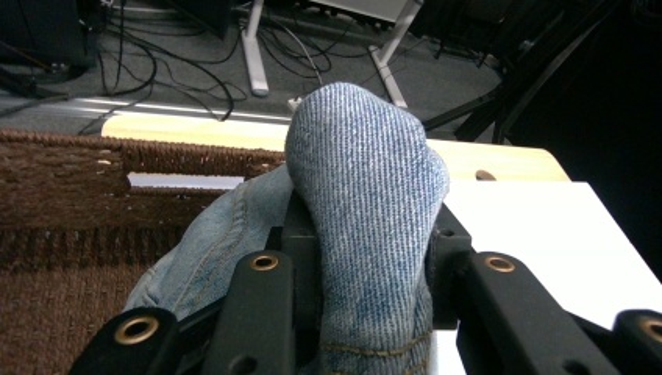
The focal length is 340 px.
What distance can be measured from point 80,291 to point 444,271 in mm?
281

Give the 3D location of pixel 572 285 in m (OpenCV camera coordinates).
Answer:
(0.341, 0.138, 0.475)

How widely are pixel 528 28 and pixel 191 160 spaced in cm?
283.8

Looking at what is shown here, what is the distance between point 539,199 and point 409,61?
5.687 ft

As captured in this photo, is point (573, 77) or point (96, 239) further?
point (573, 77)

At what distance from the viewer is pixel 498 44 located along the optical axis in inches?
96.71

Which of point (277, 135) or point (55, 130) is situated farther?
point (55, 130)

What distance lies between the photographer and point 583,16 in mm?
1237

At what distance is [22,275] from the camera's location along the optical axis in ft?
0.797

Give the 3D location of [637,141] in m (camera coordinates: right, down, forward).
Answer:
(1.031, -0.156, 1.130)

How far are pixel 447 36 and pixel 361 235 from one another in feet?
8.592

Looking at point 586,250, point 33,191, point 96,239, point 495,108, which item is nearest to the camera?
point 33,191

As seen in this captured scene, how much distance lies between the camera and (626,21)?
1.227 m

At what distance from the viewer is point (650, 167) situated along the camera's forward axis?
42.19 inches

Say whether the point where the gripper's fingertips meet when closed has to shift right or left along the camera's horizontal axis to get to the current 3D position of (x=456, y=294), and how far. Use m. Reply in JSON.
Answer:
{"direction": "right", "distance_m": 0.018}

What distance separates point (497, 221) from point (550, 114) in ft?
4.122

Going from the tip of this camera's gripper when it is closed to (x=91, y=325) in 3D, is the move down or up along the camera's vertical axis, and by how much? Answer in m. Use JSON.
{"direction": "down", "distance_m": 0.091}

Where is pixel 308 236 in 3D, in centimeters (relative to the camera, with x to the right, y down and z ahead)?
(-0.5, 1.1, 7.4)

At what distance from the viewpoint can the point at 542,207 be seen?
55.4cm

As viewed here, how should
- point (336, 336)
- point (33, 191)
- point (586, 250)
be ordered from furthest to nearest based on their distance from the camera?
1. point (586, 250)
2. point (33, 191)
3. point (336, 336)

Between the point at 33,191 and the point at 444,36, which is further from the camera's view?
the point at 444,36

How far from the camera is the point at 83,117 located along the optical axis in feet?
3.565

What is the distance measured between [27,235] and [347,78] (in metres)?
1.616

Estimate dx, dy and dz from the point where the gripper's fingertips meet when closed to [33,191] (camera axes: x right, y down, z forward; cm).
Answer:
(-20.4, -0.5, 10.6)

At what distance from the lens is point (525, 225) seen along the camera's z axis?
509 mm

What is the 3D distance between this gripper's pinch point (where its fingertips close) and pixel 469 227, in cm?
39.3

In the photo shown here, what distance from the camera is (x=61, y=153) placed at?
19.8 centimetres
